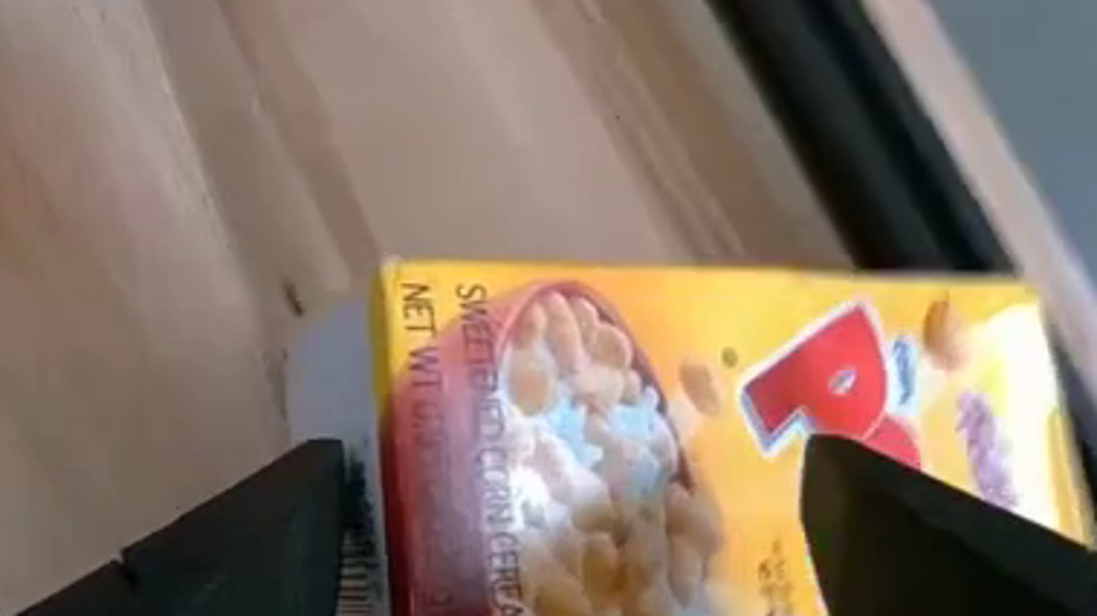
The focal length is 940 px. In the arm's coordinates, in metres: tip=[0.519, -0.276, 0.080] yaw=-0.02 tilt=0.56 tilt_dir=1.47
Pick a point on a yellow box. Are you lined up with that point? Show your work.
Yellow box: pixel (716, 559)
Where the gripper would land: (590, 475)
Gap right in the picture ≈ 0.014 m
Gap up in the picture ≈ -0.010 m
Picture right, in the arm's axes = (cos(yaw), sin(yaw)) = (cos(-0.02), sin(-0.02)) = (1.000, -0.020)
Picture up, in the arm's axes = (-sin(yaw), cos(yaw)) = (0.020, 1.000)
Move = gap right × picture right + gap up × picture up = 0.014 × (1.000, -0.020) + (-0.010) × (0.020, 1.000) = (0.014, -0.010) m
New position = tip + move = (0.519, -0.276) + (0.014, -0.010) = (0.533, -0.286) m
Distance to move = √(0.014² + (-0.010)²) = 0.017 m
Lined up (within 0.02 m)? 0.017 < 0.02, so yes
